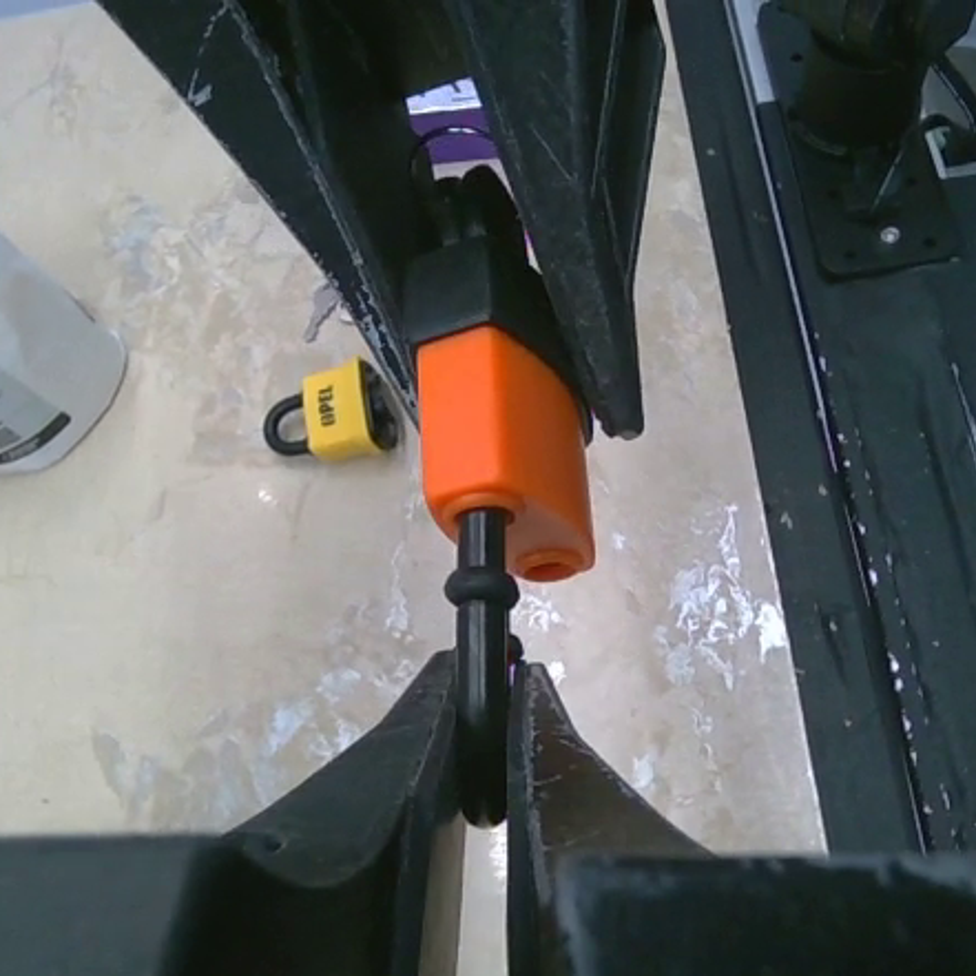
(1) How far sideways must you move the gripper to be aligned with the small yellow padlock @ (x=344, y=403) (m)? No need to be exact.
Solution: Probably 0.09 m left.
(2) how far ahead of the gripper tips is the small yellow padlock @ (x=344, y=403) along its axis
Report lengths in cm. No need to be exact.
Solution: 26 cm from the fingertips.
